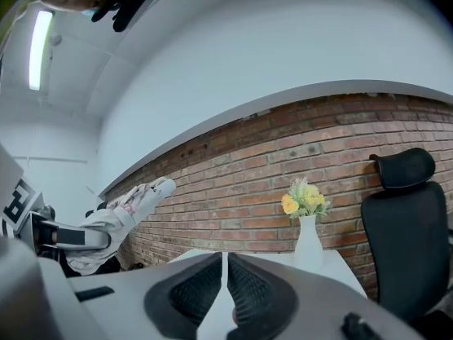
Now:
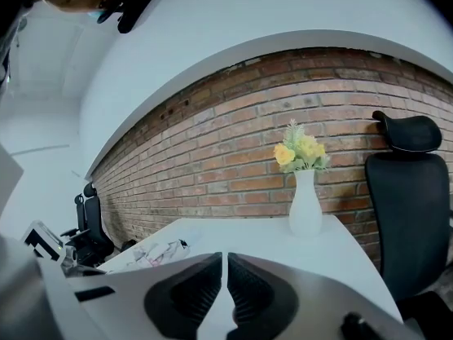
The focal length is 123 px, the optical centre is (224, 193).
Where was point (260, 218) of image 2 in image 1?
[268, 253]
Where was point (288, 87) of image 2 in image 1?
[294, 137]
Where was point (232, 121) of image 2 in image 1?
[245, 167]
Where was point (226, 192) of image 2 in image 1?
[238, 229]
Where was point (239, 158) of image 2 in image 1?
[251, 200]
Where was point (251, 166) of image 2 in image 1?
[261, 207]
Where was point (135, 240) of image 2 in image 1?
[143, 264]
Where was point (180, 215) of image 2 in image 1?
[193, 246]
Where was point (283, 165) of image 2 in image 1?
[288, 213]
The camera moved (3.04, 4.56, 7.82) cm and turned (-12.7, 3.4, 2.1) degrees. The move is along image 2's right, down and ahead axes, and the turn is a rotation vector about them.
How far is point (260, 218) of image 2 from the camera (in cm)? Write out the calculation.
Same point in image 1: (268, 253)
Lens distortion: too large to triangulate
Depth by eye ≈ 54.1 cm
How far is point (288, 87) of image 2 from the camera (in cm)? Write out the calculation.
Same point in image 1: (294, 137)
Lens distortion: too large to triangulate
Depth by eye ≈ 36.2 cm
